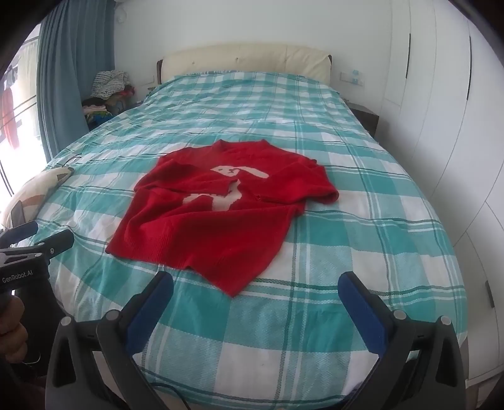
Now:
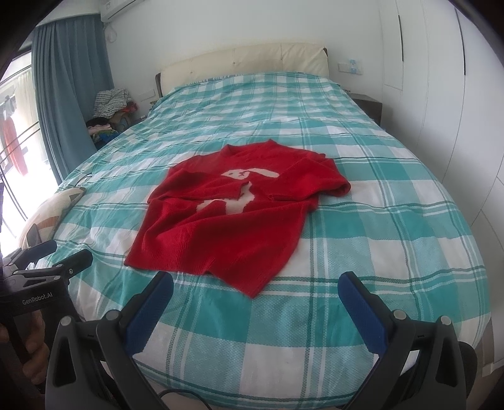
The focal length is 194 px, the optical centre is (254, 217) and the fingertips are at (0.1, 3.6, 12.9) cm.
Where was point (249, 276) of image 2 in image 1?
[231, 275]
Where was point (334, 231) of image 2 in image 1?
[318, 238]
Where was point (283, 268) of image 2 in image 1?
[265, 270]
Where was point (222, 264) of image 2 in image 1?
[204, 260]
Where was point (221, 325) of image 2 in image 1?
[199, 322]
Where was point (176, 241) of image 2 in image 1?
[160, 232]
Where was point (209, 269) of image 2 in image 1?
[191, 264]
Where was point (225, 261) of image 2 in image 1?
[207, 258]
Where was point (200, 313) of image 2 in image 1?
[178, 308]
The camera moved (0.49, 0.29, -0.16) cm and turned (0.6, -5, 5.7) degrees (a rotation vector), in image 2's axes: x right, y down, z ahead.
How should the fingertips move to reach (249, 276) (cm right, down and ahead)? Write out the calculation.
Same point in image 1: (231, 275)
Lens distortion: small
Without the rotation = (231, 275) rotated by (-0.6, 5, -5.7) degrees = (254, 278)
Shift in x = 254 - 249 = 5 px, too small to triangulate
Estimated depth ≈ 26.3 cm
Right of the camera ≈ -0.7 cm
Down from the camera ≈ 8.3 cm
From the fingertips = (right, down, depth) - fingertips = (-0.7, 8.3, 26.3) - (0.1, 3.6, 12.9) = (-0.8, 4.7, 13.4) cm
Is that point where the fingertips would close? no
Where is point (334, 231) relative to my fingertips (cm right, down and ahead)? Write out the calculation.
Same point in image 1: (318, 238)
Lens distortion: small
Without the rotation = (318, 238) rotated by (-0.6, 5, -5.7) degrees = (339, 233)
Shift in x = 339 - 334 = 5 px, too small to triangulate
Estimated depth ≈ 30.8 cm
Right of the camera ≈ 13.6 cm
Down from the camera ≈ 2.4 cm
From the fingertips = (right, down, depth) - fingertips = (13.6, 2.4, 30.8) - (0.1, 3.6, 12.9) = (13.5, -1.2, 17.9) cm
Is that point where the fingertips would close? no
